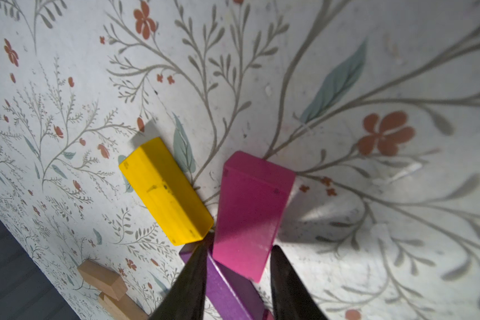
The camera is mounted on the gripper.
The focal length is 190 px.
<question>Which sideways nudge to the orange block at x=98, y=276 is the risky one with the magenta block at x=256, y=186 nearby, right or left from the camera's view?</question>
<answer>right</answer>
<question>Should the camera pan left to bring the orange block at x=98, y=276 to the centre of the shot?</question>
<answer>yes</answer>
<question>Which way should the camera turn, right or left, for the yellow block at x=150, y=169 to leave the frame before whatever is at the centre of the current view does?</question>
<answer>right</answer>
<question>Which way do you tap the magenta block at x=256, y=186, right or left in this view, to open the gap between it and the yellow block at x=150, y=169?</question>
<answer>right</answer>
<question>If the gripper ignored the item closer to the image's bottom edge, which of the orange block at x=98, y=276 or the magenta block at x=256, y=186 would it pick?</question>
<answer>the magenta block</answer>
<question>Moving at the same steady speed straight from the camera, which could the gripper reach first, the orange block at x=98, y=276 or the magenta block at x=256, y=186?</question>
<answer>the magenta block</answer>
